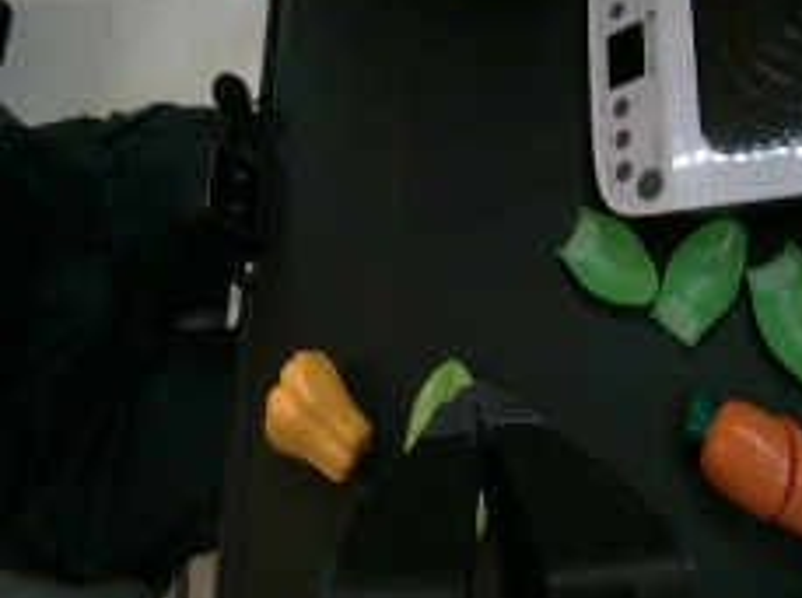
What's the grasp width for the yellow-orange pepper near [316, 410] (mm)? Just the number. 60
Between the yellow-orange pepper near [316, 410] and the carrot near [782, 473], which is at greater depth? yellow-orange pepper
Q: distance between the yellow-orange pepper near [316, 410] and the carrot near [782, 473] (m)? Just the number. 0.238
